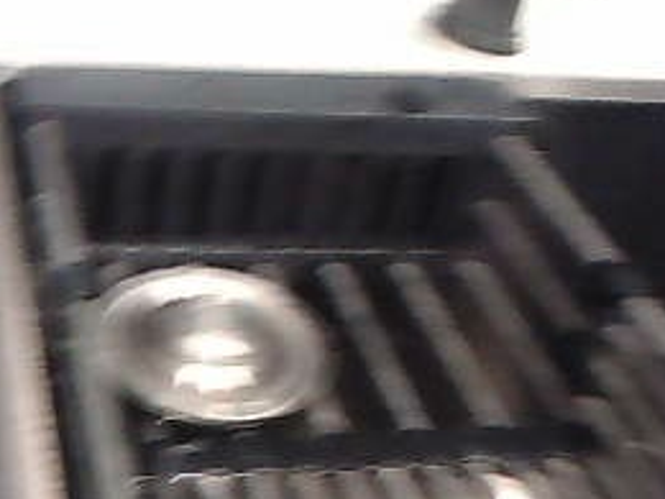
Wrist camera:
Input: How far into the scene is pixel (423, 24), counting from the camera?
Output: 566 millimetres
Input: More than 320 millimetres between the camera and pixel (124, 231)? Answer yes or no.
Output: yes
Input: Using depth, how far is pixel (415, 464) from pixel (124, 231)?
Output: 149 millimetres
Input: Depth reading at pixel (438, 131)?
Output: 473 millimetres
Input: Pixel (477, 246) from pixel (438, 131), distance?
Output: 64 millimetres
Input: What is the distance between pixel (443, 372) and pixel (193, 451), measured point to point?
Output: 124 millimetres
